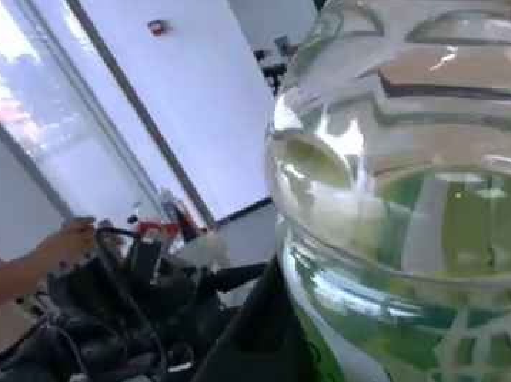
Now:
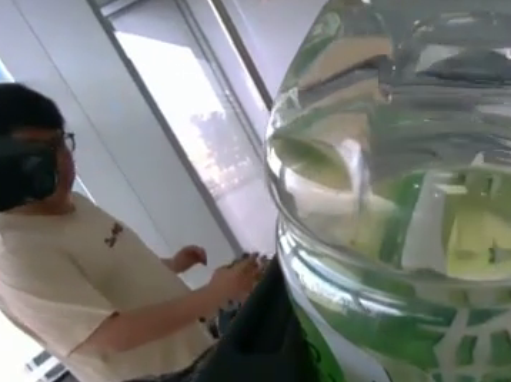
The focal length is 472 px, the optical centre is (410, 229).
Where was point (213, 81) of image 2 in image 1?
[17, 16]
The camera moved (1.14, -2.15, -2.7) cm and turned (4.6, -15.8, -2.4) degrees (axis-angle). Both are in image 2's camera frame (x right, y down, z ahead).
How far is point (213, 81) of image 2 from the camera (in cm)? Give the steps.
Same point in image 1: (17, 16)
Lens distortion: small
With the camera's turn undone = (17, 16) rotated by (-4.6, 15.8, 2.4) degrees = (214, 78)
Shift in y = 78 − 81 = -3 px, too small to triangulate
Estimated depth ≈ 360.0 cm
